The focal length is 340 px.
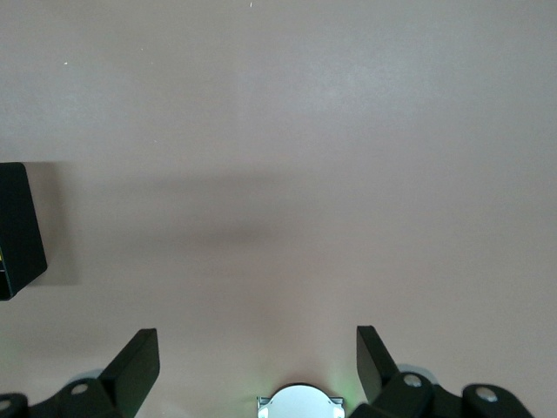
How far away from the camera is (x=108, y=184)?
0.64 meters

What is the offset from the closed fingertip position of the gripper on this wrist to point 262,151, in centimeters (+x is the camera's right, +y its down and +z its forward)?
(-2.2, -16.5, 44.6)

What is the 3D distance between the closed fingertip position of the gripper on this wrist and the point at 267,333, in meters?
0.58

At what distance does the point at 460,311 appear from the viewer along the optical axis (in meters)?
0.67

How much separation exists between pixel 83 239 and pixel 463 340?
2.627 feet

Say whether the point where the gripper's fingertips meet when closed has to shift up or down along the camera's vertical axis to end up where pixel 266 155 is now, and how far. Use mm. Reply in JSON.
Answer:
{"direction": "up", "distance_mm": 159}

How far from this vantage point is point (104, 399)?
0.10m

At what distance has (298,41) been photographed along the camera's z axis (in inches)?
22.02

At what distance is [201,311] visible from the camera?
0.70m

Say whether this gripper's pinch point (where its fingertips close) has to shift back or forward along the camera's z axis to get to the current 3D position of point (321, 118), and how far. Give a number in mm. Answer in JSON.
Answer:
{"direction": "forward", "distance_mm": 426}

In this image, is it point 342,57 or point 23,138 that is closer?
point 342,57

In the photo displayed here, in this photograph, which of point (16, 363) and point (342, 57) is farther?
point (16, 363)

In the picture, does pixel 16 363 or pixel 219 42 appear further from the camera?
pixel 16 363

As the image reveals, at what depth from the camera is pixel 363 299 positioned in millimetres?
673

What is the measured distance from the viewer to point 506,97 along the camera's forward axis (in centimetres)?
56.3

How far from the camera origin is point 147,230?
0.66 meters

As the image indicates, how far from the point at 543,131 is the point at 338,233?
0.39 metres

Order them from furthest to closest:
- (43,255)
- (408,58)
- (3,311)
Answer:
1. (3,311)
2. (43,255)
3. (408,58)

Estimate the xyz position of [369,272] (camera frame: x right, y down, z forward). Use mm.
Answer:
(173, 121, 658)

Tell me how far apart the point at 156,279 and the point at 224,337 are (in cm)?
19.0

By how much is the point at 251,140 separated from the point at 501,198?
466mm

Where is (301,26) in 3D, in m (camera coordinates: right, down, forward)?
(0.034, -0.304, 0.554)

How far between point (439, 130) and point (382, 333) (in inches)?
16.21

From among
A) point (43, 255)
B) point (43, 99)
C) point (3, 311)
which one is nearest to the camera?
point (43, 99)

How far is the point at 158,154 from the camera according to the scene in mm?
622

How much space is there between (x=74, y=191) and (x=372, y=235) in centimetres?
58.1

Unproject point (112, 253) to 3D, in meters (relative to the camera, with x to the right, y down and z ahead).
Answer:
(-0.341, 0.088, 0.681)
